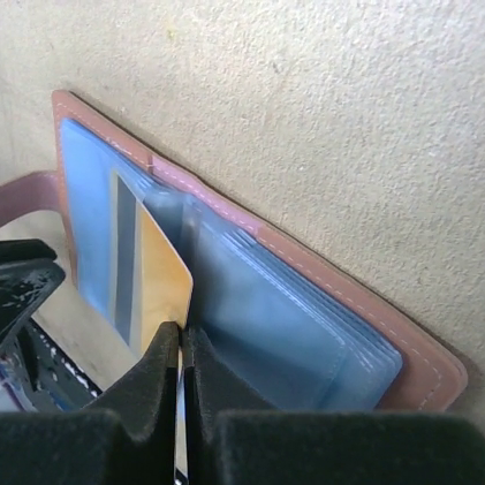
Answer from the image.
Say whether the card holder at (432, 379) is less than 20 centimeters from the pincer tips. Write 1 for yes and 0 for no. 1
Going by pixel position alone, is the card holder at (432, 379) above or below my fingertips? below
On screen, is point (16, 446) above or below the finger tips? below
